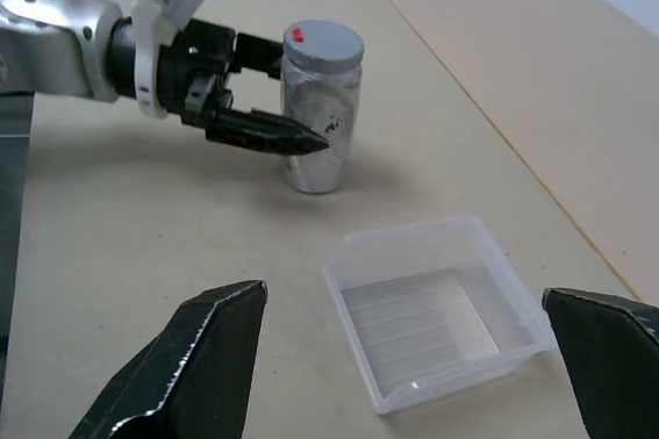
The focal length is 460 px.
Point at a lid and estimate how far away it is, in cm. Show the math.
Pixel: (319, 45)
Edges: (284, 46), (363, 46)
Span in pixels = 363 - 284 = 79 px
True span ≈ 4.7 cm
Distance from the camera = focal length * true span / span in pixels = 460 * 4.7 / 79 = 27.4 cm
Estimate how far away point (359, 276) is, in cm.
28.5
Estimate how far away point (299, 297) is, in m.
0.270
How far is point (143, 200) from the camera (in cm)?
29.6
